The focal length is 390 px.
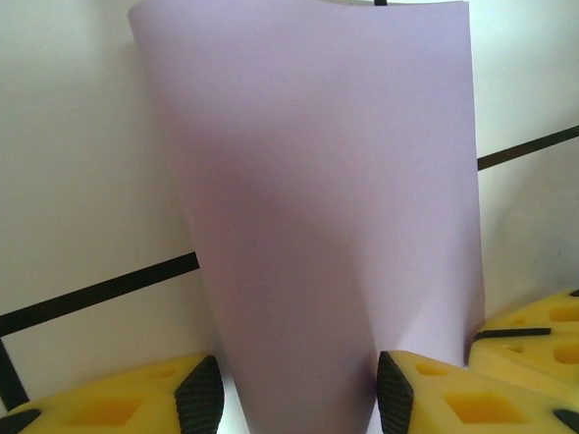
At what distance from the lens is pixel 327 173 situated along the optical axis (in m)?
0.089

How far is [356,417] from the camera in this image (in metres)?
0.105

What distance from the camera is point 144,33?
0.233 feet

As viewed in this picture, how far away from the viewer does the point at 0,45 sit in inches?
2.55

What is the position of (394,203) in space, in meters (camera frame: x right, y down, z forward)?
(0.028, -0.003, 0.102)

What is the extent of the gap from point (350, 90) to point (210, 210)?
0.043 metres

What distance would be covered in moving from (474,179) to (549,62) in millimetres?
48

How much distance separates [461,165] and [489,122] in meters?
0.017

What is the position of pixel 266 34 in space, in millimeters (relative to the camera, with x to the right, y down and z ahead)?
(-5, -36, 77)

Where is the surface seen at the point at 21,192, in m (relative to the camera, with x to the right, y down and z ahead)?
(-0.048, -0.004, 0.069)

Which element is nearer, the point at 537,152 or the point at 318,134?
the point at 318,134

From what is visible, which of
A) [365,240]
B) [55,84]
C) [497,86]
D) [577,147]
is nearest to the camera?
[55,84]

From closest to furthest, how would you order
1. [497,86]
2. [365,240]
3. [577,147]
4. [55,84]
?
[55,84] < [365,240] < [497,86] < [577,147]

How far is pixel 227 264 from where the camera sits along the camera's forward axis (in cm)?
8.1

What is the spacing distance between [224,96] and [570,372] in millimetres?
108

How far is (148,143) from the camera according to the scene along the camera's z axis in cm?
7.7

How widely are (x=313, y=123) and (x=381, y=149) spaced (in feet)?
0.071

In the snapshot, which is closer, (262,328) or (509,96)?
(262,328)

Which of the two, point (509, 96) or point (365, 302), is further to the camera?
point (509, 96)

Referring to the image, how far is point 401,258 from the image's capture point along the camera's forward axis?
0.106 metres

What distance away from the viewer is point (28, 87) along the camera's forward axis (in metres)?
0.067

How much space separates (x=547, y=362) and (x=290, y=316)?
0.073 m

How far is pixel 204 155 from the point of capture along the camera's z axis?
0.245 feet
